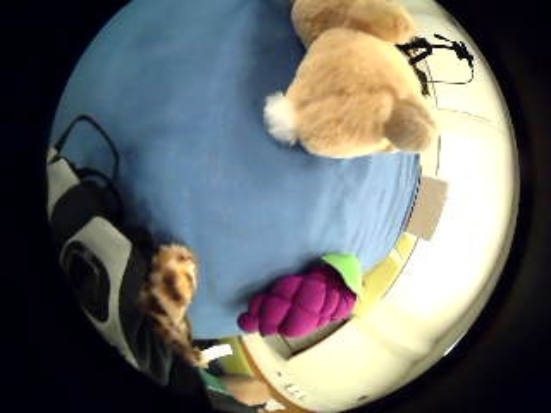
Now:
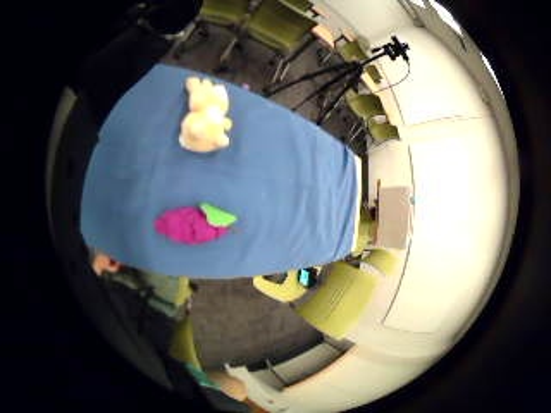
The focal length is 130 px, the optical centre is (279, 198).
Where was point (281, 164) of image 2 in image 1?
[395, 161]
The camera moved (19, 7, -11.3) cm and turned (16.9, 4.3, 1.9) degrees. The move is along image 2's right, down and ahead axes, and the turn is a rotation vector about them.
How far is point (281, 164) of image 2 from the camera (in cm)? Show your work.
Same point in image 1: (395, 161)
Lens distortion: too large to triangulate
Depth by eye ≈ 32.0 cm
